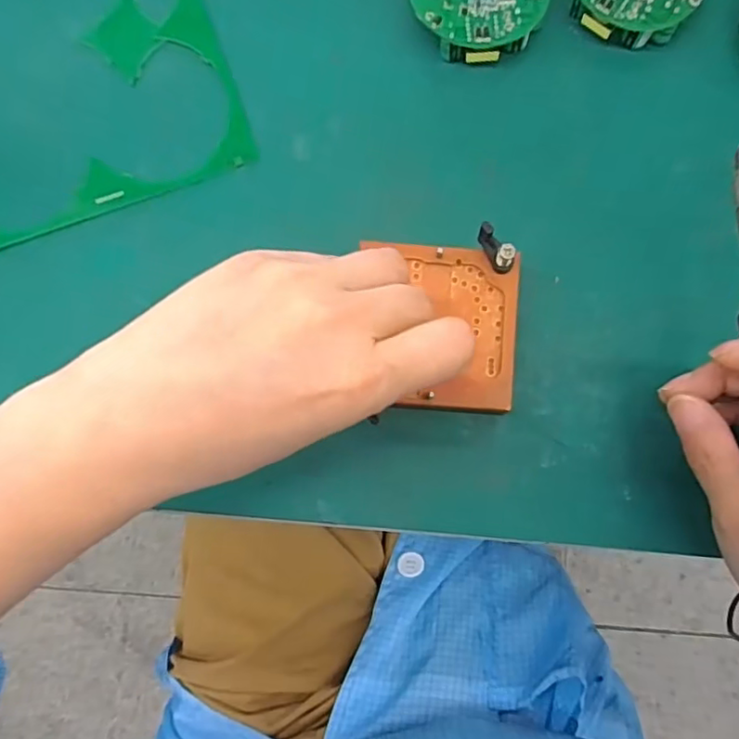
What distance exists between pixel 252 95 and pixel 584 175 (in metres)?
0.163

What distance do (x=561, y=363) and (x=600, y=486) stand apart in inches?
2.41

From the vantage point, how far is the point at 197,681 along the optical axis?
1.275ft

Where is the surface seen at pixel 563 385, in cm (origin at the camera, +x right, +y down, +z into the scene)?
(9.2, 0.8, 26.9)

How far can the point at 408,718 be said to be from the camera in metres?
0.345

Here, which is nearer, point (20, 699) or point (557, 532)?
point (557, 532)

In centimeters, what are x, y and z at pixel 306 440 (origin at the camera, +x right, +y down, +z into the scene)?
(-1.9, 2.3, 18.2)

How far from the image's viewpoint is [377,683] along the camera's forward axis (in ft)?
1.207

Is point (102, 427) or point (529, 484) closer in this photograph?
point (102, 427)

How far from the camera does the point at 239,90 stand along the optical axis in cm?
30.1

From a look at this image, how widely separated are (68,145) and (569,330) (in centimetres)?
25.2

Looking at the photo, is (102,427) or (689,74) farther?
(689,74)

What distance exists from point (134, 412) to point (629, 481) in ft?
0.691

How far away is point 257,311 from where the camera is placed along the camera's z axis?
0.179m

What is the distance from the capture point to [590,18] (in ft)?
0.940

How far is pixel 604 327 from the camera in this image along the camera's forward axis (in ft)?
0.900

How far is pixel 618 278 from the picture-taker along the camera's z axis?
0.914 feet

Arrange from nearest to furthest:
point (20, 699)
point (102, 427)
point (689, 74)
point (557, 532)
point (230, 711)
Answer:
1. point (102, 427)
2. point (557, 532)
3. point (689, 74)
4. point (230, 711)
5. point (20, 699)

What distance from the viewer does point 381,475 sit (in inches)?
10.57

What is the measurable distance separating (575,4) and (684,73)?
0.062m

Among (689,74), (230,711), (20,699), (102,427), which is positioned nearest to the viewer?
(102,427)

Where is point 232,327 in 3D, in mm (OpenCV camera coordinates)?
(-39, -11, 179)

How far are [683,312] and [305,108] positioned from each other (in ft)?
0.670
